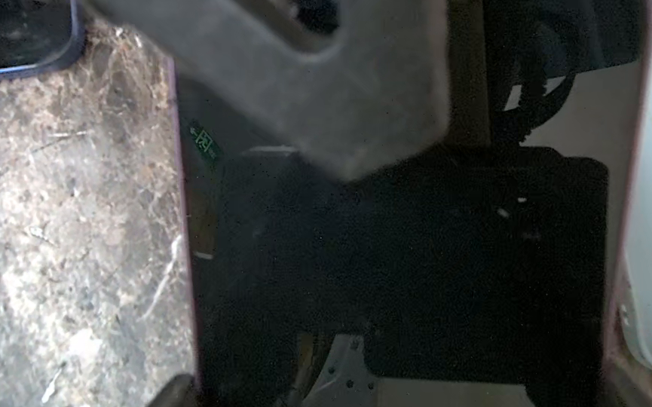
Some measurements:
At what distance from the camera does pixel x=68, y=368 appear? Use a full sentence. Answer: Relative to the camera, pixel x=68, y=368 sits at a depth of 7.0 inches.
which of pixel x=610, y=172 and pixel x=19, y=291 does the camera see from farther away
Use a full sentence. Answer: Between pixel x=610, y=172 and pixel x=19, y=291, the greater distance from the camera belongs to pixel x=19, y=291.
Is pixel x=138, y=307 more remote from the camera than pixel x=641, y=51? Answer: yes
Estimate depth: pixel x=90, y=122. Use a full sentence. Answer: The camera is separated from pixel x=90, y=122 by 7.2 inches.
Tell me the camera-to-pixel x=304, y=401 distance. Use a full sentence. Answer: From the viewpoint of this photo, pixel x=304, y=401 is 3.7 inches away.
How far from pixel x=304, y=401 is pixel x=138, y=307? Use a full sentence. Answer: The 3D distance between pixel x=138, y=307 and pixel x=304, y=401 comes to 4.0 inches.
